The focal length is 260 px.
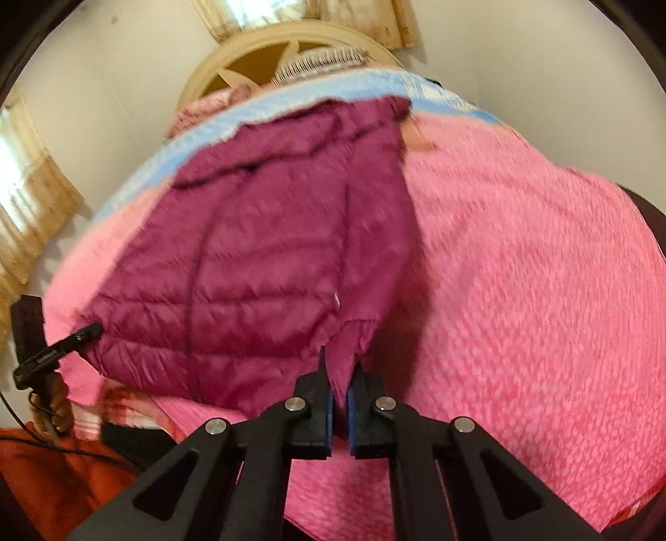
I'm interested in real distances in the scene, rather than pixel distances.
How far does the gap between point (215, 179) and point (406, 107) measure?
1.097 ft

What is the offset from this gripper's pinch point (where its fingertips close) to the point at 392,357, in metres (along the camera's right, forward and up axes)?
(0.031, 0.013, -0.003)

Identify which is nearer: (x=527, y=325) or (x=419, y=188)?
(x=527, y=325)

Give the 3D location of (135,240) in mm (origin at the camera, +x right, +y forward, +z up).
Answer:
(-330, 322, 77)

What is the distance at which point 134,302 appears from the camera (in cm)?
21.8

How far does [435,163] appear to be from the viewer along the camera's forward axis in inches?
9.04

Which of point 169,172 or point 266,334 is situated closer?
point 266,334

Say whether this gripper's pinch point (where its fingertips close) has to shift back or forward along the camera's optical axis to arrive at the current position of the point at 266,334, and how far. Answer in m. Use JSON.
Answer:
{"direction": "forward", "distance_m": 0.044}

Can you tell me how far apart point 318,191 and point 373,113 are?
7.20 inches

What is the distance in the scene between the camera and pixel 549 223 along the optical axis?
0.15 meters

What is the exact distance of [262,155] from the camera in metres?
0.33

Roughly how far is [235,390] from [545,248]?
0.25m

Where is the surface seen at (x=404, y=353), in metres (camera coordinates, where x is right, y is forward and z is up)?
(0.039, 0.141, -0.038)

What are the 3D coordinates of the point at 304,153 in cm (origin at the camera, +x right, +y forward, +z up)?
(-4.2, 30.0, 17.4)

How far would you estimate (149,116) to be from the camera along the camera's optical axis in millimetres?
1445

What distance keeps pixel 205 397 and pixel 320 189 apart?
8.63 inches

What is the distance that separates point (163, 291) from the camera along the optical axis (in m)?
0.21

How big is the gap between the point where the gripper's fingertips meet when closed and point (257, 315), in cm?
8.1

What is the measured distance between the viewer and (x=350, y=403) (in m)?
0.08

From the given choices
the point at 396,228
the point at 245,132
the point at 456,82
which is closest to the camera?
the point at 396,228

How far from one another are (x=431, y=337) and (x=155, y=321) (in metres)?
0.23

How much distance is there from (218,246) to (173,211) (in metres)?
0.19

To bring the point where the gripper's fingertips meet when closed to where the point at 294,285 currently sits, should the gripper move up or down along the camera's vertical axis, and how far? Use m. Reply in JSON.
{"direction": "up", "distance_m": 0.038}

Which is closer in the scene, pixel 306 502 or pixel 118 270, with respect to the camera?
pixel 306 502

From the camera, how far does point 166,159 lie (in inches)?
29.05

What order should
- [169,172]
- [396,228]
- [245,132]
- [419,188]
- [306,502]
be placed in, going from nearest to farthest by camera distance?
[306,502], [396,228], [419,188], [245,132], [169,172]

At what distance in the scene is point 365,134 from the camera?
0.948ft
